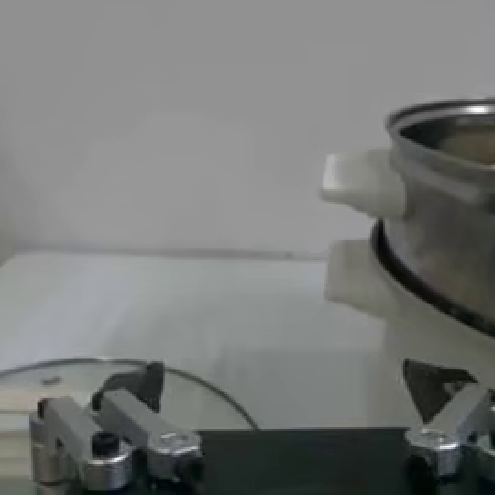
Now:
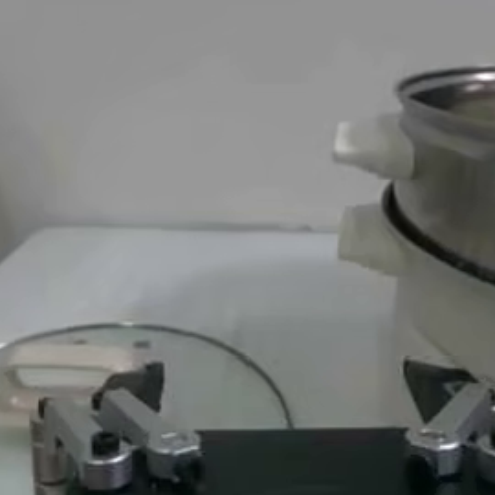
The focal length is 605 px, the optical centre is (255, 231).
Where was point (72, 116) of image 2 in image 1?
[51, 139]
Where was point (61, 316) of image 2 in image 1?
[35, 348]
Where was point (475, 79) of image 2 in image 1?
[467, 112]
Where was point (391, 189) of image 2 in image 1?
[380, 228]
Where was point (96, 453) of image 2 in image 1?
on the gripper
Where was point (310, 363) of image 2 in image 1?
[294, 402]
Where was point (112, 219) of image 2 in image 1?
[91, 244]
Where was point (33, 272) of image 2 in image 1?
[8, 300]
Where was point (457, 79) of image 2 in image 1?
[449, 112]
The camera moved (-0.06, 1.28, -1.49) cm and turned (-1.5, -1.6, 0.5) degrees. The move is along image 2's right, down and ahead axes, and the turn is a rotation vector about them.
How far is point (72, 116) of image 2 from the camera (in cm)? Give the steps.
Same point in image 1: (51, 139)
Lens distortion: small
Corrected for the turn = (51, 139) rotated by (1.5, 1.6, -0.5) degrees = (68, 125)
Shift in y = 125 − 116 = 9 px, too small to triangulate
Depth ≈ 71.1 cm
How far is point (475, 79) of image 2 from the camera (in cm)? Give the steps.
Same point in image 1: (467, 112)
Lens distortion: small
Corrected for the turn = (467, 112) rotated by (1.5, 1.6, -0.5) degrees = (486, 92)
Shift in y = 92 − 79 = 13 px
Pixels from centre = 92 − 231 = -139 px
Depth = (focal length × move down − pixels from centre × move ahead) / shift = (605 × 1.28 − (-139) × (-1.49)) / 13 = (774.4 − 207.11) / 13 = 567.29 / 13 = 43.6 cm
